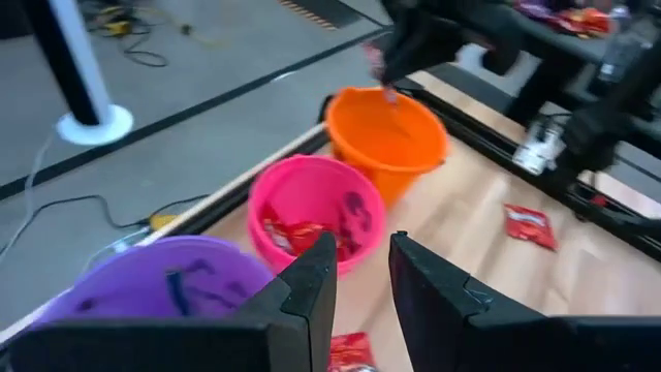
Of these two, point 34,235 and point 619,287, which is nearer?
point 619,287

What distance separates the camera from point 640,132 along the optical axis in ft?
2.52

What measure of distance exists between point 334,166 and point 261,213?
102mm

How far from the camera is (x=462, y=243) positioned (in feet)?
1.68

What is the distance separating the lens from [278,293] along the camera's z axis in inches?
2.61

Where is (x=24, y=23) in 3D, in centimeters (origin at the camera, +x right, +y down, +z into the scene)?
(-174.9, -93.8, 188.0)

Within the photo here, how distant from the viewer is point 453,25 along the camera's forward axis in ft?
1.01

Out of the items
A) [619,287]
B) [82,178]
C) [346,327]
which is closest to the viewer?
[346,327]

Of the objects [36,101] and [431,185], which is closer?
[431,185]

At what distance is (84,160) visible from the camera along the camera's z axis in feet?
4.72

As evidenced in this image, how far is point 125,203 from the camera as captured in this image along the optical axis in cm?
135.3

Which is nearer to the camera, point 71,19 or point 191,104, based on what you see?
point 71,19

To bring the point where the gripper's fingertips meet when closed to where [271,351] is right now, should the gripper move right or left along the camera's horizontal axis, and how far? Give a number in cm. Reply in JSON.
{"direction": "left", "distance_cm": 1.7}

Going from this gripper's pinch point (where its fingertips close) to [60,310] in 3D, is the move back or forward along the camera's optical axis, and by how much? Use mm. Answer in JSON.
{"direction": "forward", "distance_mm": 128}

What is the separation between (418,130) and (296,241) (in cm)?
24.0

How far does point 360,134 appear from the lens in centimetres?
52.6

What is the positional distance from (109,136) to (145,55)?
0.77m

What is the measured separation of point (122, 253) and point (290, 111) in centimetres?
175.8

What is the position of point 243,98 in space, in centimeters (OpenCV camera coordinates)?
(-52.2, -52.3, 193.2)

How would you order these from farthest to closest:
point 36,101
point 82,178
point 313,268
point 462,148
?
point 36,101 → point 82,178 → point 462,148 → point 313,268

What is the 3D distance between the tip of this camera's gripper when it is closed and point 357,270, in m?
0.35

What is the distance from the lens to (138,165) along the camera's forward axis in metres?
1.48

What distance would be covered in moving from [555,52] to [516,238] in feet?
1.73

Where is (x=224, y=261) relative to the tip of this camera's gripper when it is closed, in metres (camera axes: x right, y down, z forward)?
(-0.108, 0.046, 0.191)

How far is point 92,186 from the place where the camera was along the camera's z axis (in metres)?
1.37

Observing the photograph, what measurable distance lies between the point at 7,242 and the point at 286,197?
4.349ft

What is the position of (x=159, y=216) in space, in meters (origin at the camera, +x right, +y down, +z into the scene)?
(-0.699, 0.110, 1.338)
